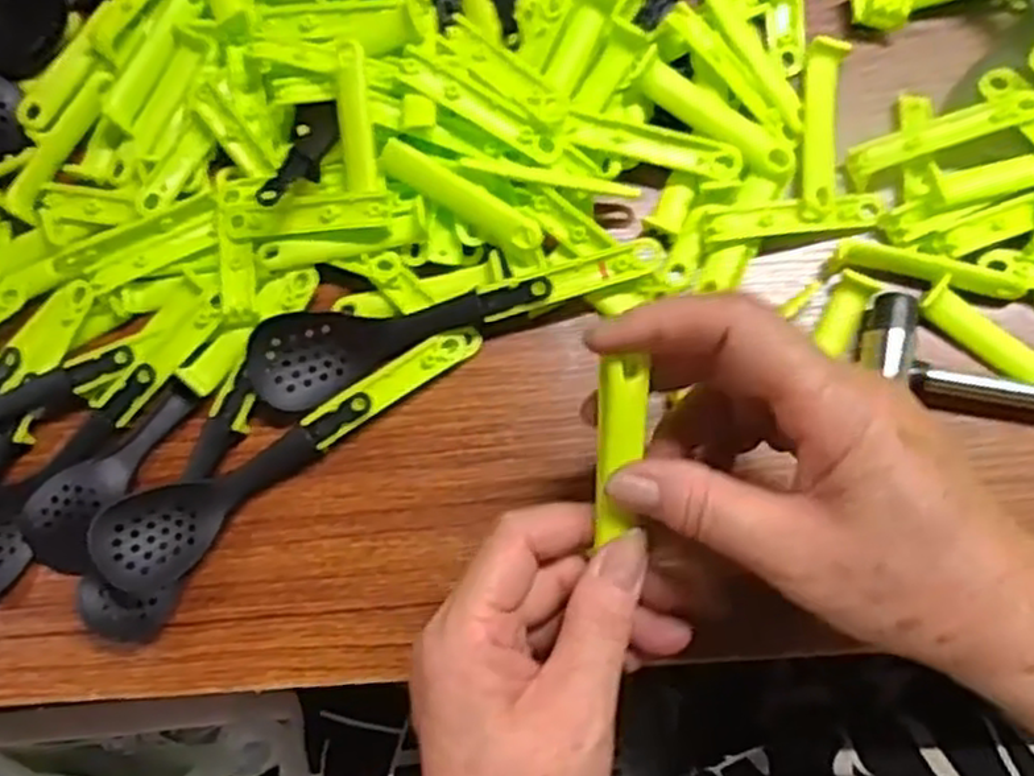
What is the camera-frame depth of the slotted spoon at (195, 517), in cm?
37.8
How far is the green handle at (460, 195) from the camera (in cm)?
37.7
